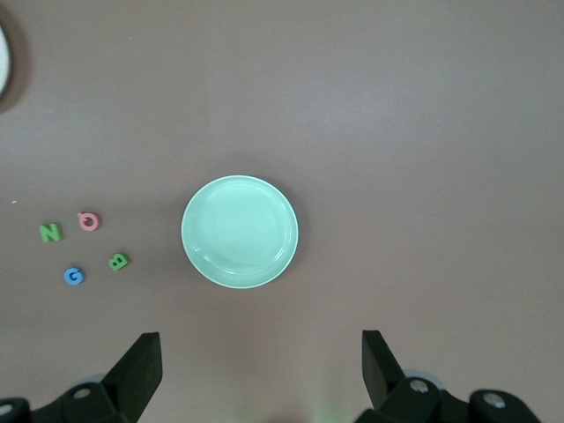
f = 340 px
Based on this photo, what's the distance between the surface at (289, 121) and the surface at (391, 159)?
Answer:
18.4 cm
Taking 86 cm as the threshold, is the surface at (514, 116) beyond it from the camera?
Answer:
no
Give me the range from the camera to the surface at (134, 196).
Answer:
About 59.5 cm from the camera.
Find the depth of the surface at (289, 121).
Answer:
Estimated at 56.7 cm.
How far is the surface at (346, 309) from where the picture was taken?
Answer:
62.8 cm, roughly.
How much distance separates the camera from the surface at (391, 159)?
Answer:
About 57.6 cm.
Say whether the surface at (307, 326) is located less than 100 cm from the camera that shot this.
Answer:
yes
